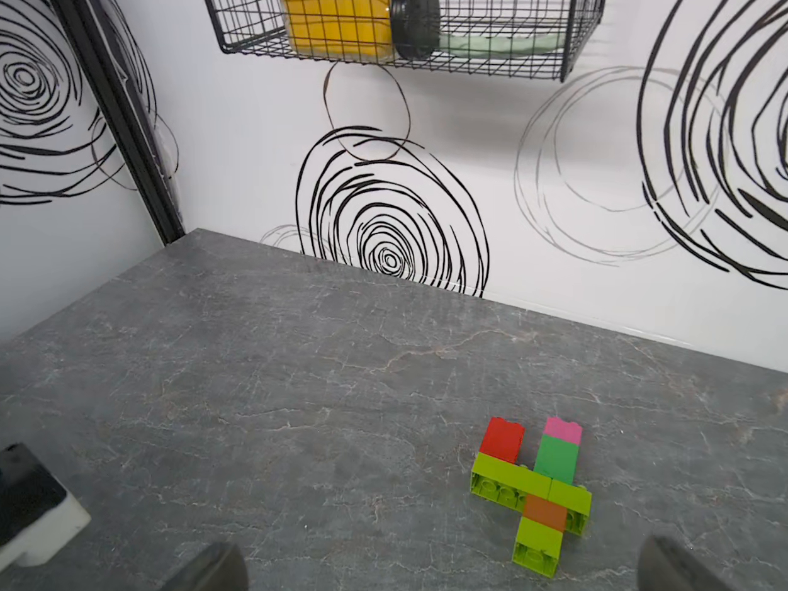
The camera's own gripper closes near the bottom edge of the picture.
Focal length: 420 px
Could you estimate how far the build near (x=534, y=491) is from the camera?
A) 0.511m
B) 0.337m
B
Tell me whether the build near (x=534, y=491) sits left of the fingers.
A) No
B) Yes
A
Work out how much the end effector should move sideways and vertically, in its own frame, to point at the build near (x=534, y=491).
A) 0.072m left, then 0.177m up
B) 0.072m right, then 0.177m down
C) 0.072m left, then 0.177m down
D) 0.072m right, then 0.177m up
B
